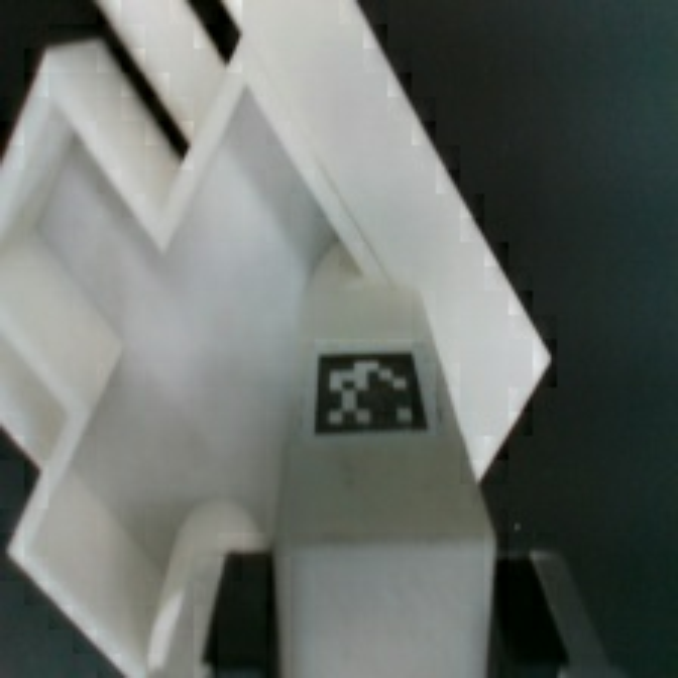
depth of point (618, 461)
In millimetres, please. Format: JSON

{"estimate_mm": 173}

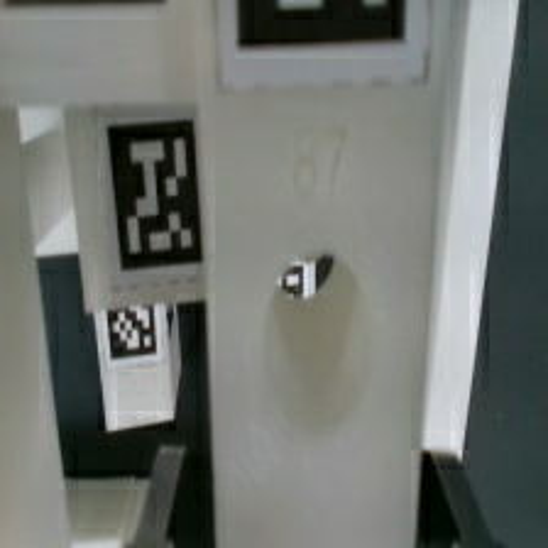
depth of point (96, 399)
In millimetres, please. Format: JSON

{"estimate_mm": 210}

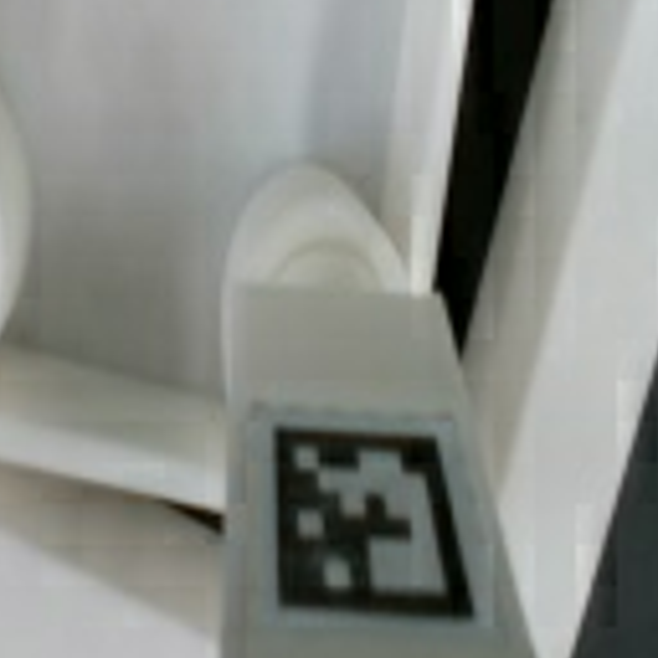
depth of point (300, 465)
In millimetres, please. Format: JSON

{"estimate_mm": 94}

